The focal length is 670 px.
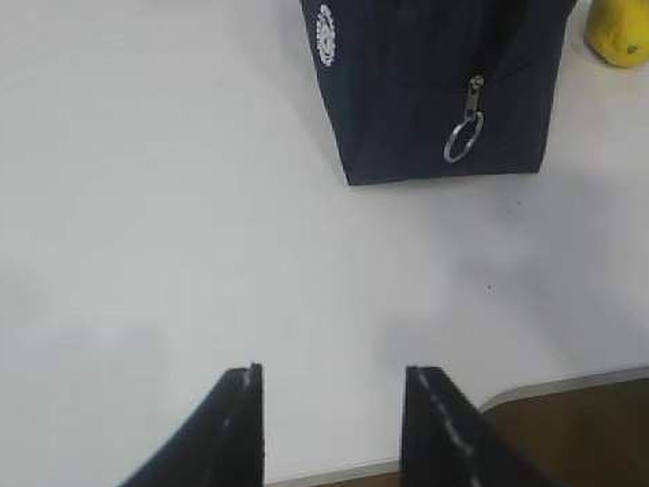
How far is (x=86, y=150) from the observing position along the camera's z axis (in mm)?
446

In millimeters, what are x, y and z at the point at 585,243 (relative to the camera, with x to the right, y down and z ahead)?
(163, 0, 424)

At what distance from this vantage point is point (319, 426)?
344 millimetres

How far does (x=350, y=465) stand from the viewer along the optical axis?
1.091 ft

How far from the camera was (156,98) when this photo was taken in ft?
1.573

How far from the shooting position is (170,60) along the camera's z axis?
1.653 ft

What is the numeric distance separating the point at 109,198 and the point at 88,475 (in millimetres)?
173

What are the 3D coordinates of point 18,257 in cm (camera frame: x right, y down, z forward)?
(-17.8, 0.8, 39.4)

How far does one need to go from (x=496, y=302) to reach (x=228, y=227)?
6.59 inches

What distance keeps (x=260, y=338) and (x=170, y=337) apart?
0.049 metres

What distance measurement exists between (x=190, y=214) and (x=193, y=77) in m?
0.130

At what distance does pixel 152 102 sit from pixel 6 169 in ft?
0.351

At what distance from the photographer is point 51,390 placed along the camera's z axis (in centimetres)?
34.7

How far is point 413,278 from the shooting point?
0.400 m

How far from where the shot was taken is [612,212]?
0.440 meters

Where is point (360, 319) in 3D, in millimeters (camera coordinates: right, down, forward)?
(20, 43, 381)

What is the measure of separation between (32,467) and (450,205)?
281 millimetres

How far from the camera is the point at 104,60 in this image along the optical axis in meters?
0.500
